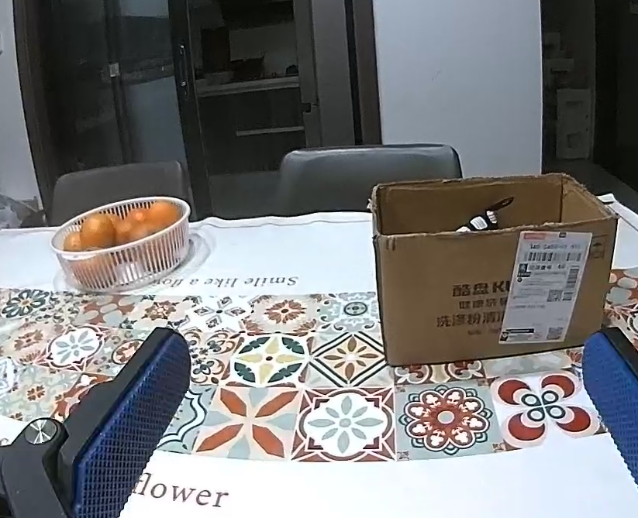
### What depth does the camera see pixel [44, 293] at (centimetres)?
71.8 cm.

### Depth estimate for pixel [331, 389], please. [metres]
0.467 m.

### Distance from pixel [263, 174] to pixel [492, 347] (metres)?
3.376 m.

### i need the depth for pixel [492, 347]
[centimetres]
45.9 cm.

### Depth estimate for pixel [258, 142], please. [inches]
143.8 in.

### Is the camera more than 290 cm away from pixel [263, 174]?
Yep.

